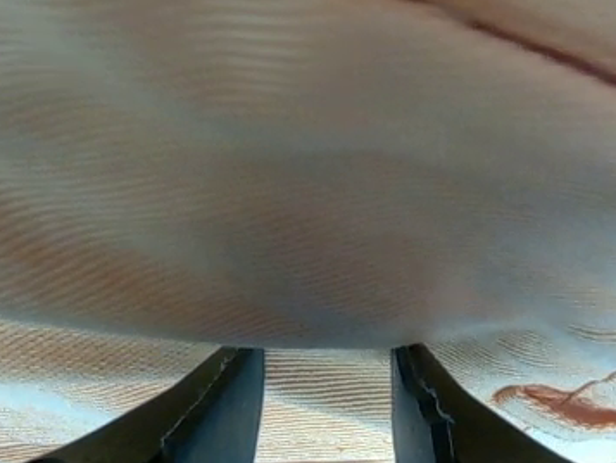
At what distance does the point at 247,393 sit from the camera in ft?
0.410

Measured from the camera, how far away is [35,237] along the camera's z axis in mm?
103

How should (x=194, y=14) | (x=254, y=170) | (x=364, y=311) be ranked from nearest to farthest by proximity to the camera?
(x=194, y=14), (x=254, y=170), (x=364, y=311)

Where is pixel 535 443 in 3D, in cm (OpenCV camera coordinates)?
(2.9, 2.7, 8.2)

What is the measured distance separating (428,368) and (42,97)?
72 mm

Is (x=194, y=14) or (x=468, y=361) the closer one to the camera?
(x=194, y=14)

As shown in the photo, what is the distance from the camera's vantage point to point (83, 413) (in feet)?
0.541

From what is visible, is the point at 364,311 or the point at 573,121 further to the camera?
the point at 364,311

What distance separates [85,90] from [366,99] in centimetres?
3.4

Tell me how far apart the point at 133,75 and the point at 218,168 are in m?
0.018

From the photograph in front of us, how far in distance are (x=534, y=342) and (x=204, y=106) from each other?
84 mm

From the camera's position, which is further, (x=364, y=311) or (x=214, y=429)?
(x=364, y=311)

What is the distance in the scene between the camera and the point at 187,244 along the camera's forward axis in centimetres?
10.6

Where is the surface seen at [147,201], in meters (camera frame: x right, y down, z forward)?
(-0.023, -0.004, 0.098)

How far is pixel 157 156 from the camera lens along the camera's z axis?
9.2 cm

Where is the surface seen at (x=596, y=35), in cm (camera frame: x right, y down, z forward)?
(3.5, -2.4, 8.1)

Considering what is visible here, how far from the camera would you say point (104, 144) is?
0.295 feet

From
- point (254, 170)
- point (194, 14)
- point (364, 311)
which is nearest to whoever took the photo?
point (194, 14)

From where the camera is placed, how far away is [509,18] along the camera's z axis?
3.11 inches

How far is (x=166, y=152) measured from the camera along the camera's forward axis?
0.091 metres

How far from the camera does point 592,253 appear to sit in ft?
0.366
